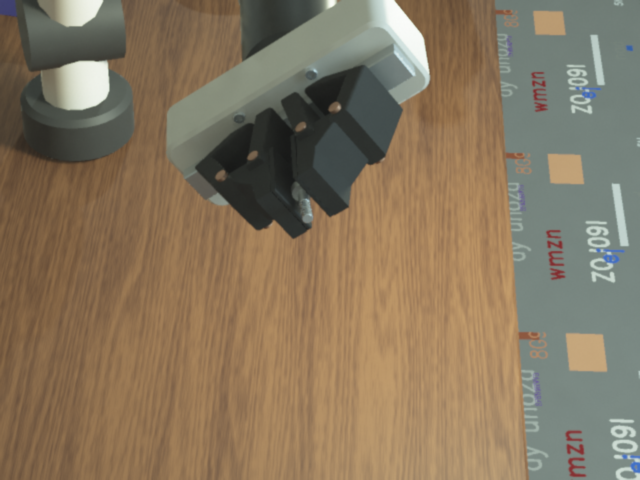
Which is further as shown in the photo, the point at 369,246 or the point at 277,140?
the point at 369,246

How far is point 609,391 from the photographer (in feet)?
7.33

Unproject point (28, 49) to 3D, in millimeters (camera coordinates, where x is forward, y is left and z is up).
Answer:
(1223, 191, 125)

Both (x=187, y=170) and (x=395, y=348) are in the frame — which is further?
(x=395, y=348)

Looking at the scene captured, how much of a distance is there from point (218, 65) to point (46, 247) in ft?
0.77

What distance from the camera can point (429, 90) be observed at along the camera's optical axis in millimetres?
1344

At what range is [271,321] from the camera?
1147 millimetres

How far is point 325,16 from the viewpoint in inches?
28.31

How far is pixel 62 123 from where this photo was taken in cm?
125.0

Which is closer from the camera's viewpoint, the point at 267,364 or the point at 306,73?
the point at 306,73

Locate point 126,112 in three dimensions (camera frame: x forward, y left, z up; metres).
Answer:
(1.270, 0.132, 0.087)

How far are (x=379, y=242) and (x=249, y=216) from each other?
0.50 metres

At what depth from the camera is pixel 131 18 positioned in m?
1.42

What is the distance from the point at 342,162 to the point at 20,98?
629 mm

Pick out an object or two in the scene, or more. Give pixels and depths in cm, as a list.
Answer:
- bolt (303,202): 68.0 cm

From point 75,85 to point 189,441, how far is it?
0.978ft

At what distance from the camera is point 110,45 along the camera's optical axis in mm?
1229

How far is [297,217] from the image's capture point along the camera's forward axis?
686 millimetres
